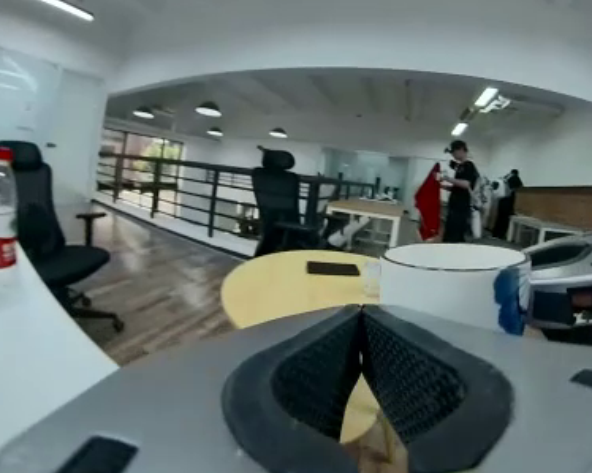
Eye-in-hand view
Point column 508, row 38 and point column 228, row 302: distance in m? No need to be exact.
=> The distance is about 3.0 meters.
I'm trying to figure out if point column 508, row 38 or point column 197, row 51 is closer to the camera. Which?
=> Point column 508, row 38, I think.
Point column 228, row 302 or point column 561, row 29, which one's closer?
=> I'd say point column 228, row 302.
